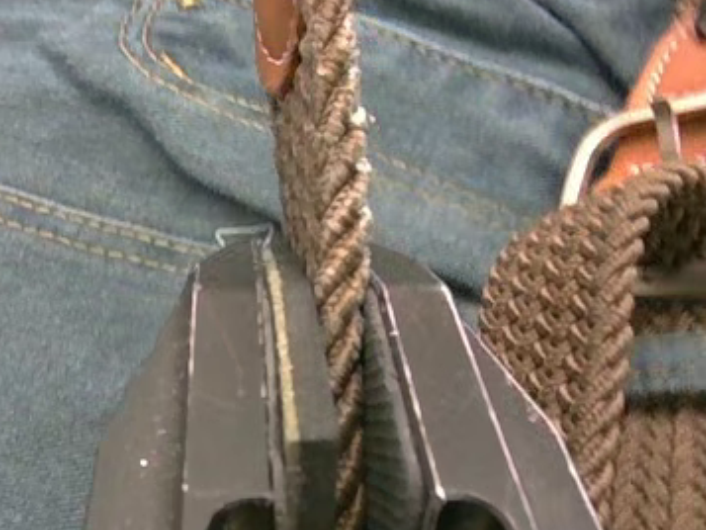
What's the camera's distance to the point at (424, 360)? Answer in a sentence. Answer: The point at (424, 360) lies at roughly 2.6 inches from the camera.
The point at (200, 129): more than 3.2 inches from the lens or not? Answer: Yes
Depth reading at the point at (614, 309)? Answer in a sentence. Answer: The range from the camera to the point at (614, 309) is 4.3 inches.
I need to know if the point at (443, 93) is closer than 5 inches to the camera. Answer: No
How far does the point at (424, 360) sit from the point at (200, 129)? Answer in a sentence. Answer: The estimated distance from the point at (424, 360) to the point at (200, 129) is 5.3 inches.
What distance separates the point at (497, 287) from the camera? Answer in a sentence. Answer: The camera sees the point at (497, 287) at a depth of 5.0 inches.
How far does the camera sit from the point at (604, 74)? Answer in a sentence. Answer: The point at (604, 74) sits 7.6 inches from the camera.
